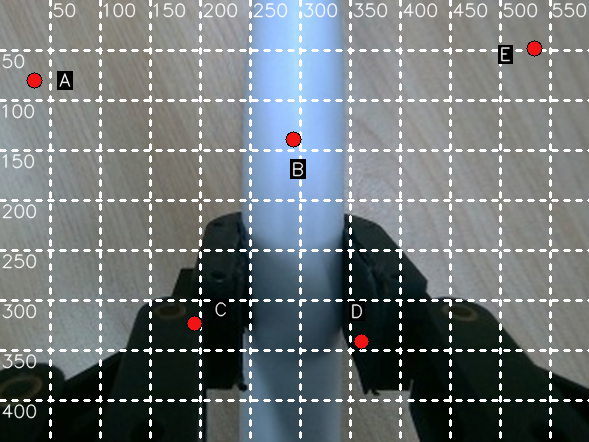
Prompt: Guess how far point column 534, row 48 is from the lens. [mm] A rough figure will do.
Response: 123

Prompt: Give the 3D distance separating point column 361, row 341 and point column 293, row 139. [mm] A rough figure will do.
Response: 45

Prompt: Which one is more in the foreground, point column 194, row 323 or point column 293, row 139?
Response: point column 194, row 323

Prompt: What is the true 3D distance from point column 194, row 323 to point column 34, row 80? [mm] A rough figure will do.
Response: 102

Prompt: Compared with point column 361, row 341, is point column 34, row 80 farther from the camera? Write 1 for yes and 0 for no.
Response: 1

